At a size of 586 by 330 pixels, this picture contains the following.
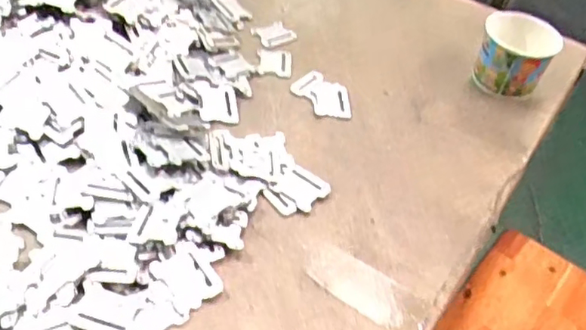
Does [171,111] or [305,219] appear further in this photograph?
[171,111]

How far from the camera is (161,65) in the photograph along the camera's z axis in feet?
2.213

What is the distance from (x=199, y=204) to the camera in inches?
20.93

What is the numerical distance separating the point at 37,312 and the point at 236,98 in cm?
32.4

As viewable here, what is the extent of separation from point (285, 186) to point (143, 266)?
16.2cm

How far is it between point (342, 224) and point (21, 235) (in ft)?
0.958

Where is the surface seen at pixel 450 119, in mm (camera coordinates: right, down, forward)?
(189, -54, 697)

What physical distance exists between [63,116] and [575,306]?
0.641 meters

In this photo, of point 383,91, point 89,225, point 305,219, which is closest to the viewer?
point 89,225

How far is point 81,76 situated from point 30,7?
0.107m

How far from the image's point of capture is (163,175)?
1.824 feet

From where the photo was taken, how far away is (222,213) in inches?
20.98

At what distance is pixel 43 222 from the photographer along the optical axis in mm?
519

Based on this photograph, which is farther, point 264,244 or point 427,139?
point 427,139

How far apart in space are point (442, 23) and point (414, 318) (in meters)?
0.503

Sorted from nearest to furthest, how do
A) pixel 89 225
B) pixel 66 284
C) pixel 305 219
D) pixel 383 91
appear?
pixel 66 284
pixel 89 225
pixel 305 219
pixel 383 91

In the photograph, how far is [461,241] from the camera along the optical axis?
0.564m

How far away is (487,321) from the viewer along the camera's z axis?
2.272 feet

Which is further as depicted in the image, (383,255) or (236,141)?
(236,141)

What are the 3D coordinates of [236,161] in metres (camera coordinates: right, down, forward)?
(-0.057, -0.003, 0.590)

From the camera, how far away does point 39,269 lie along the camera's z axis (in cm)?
47.4

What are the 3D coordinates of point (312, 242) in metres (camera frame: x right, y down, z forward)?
(0.018, 0.073, 0.550)

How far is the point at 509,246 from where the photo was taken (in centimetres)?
77.1
